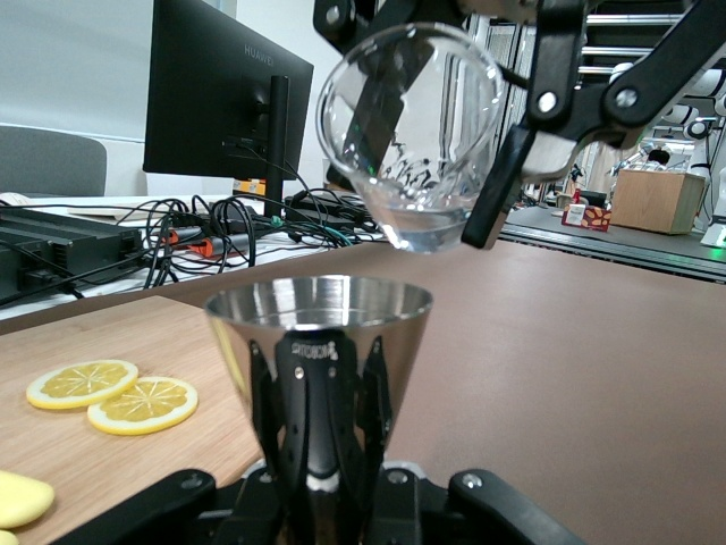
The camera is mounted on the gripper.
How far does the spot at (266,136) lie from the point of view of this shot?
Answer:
Approx. 1.056 meters.
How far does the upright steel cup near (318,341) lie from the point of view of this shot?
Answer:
Approx. 0.080 meters.
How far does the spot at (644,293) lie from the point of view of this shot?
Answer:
Approx. 0.855 meters.
